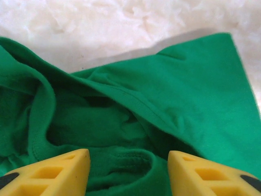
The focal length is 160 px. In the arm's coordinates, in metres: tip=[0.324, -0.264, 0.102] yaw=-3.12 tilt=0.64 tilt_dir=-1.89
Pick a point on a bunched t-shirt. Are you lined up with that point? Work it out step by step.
Bunched t-shirt: at (196, 94)
Spot straight below the gripper: (115, 145)
Error right in the picture: about 0.088 m
Error up in the picture: about 0.051 m
Picture right, in the arm's axes = (cos(yaw), sin(yaw)) = (cos(-3.12), sin(-3.12)) = (-1.000, -0.022)
Picture up, in the arm's axes = (-sin(yaw), cos(yaw)) = (0.022, -1.000)
Move = error right * picture right + error up * picture up = 0.088 * (-1.000, -0.022) + 0.051 * (0.022, -1.000) = (-0.087, -0.053) m
New position = tip + move = (0.324, -0.264) + (-0.087, -0.053) = (0.237, -0.317) m
Length of the move = sqrt((-0.087)^2 + (-0.053)^2) = 0.102 m
Lined up (within 0.02 m)? 0.102 >= 0.02, so no
